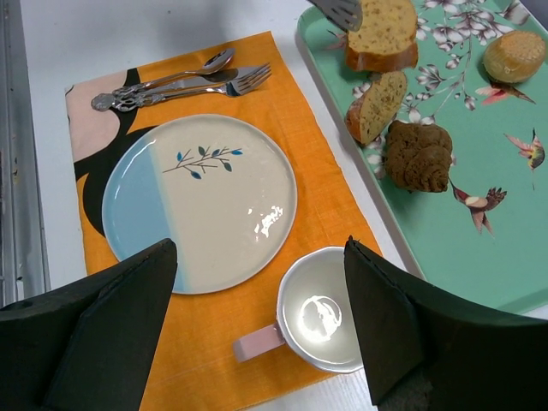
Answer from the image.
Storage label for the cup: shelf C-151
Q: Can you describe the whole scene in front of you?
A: A place setting is laid out on an orange patterned mat on a white table, with a plate, a cup and some silver cutlery. Beside it is a green tray decorated with flowers and birds, holding slices of bread and other baked items. Two black gripper fingers reach in from the bottom of the view.
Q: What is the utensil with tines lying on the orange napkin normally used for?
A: It is normally used for picking up food and bringing it to the mouth.
Q: What is the true 3D distance from the green tray at 479,248 to the plate at 201,201 (centimeters)? A rough figure will do. Say it as you would aloud.
A: thirty centimetres
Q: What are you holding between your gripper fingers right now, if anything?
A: Nothing appears to be held.
Q: Tell me how far into the scene the plate at 201,201 sits, measured from the camera. Report lengths in centimeters. A rough figure will do. Say it as you would aloud.
A: thirty-six centimetres
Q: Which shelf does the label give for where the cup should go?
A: Shelf C-151
Q: Report the depth value at the green tray at 479,248. Report lengths in centimeters. A rough figure will do. Say it as you would aloud.
A: thirty-five centimetres
